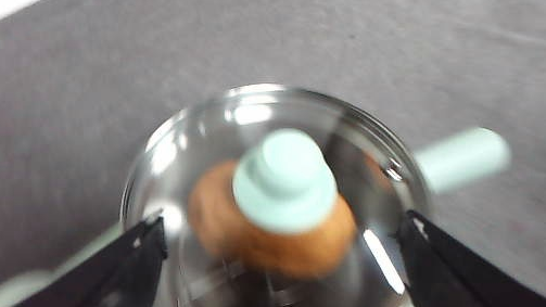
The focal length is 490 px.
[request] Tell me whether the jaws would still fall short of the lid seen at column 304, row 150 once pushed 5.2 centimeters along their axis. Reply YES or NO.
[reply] YES
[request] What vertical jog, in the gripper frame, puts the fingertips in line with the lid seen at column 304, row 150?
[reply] down: 2.4 centimeters
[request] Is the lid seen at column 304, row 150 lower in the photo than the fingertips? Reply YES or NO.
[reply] NO
